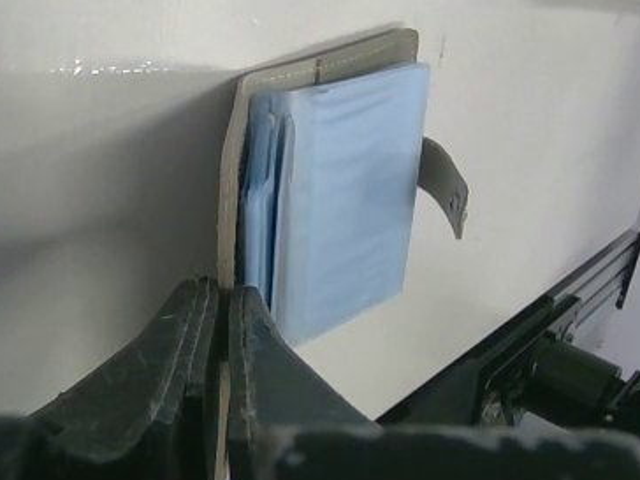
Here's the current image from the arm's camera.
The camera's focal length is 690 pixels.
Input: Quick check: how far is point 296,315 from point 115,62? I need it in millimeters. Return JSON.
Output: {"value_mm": 102}
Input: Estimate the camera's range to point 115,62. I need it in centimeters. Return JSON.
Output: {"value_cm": 15.5}
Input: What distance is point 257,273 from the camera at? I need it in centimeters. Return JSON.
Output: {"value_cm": 20.1}
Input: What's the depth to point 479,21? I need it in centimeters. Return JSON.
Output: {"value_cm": 29.8}
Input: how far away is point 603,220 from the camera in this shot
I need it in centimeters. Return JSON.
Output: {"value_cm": 62.3}
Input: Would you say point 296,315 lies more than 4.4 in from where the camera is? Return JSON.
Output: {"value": true}
